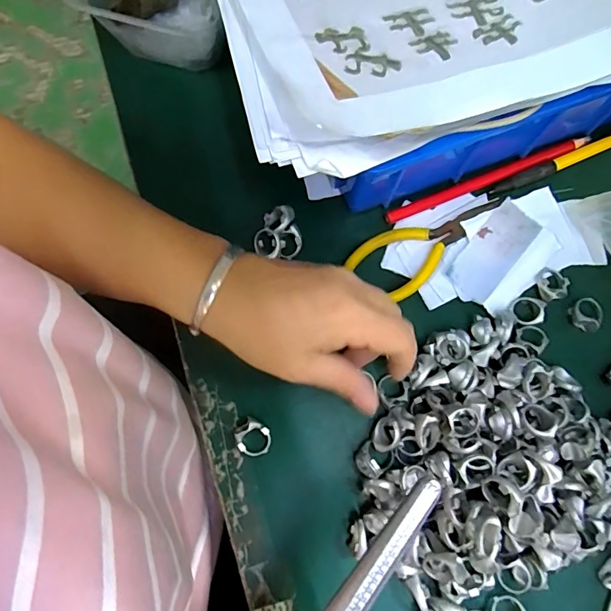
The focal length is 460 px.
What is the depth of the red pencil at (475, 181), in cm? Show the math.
Edges: (385, 219), (588, 138)
Real span across the line of sight ≈ 15.8 cm
Apparent span = sqrt((588 - 385)^2 + (219 - 138)^2) = 219 px
Depth = focal length * real span / apparent span = 460 * 15.8 / 219 = 33.2 cm
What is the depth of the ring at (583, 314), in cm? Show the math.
Edges: (567, 314), (603, 314)
Real span across the line of sight ≈ 2.5 cm
Apparent span = 603 - 567 = 36 px
Depth = focal length * real span / apparent span = 460 * 2.5 / 36 = 31.9 cm
